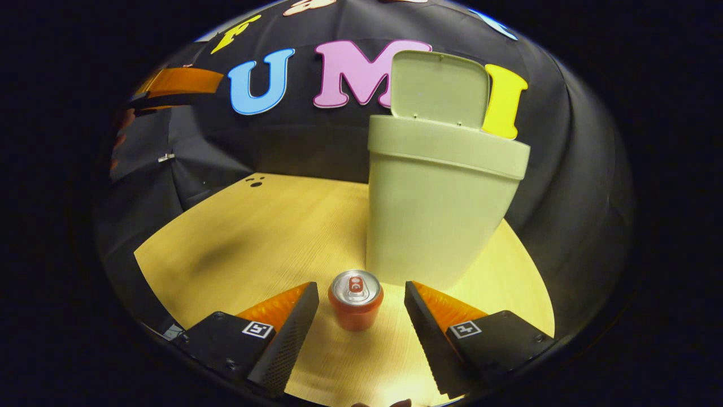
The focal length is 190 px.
[INFO] the pop can at (356, 299) distance from lens: 160 mm
[INFO] nearest pick (the desktop at (254, 226), the garbage bin at (438, 209)): the garbage bin
[INFO] the surface at (255, 325) range from camera: 63 mm
[INFO] the surface at (354, 74) distance from lens: 374 mm
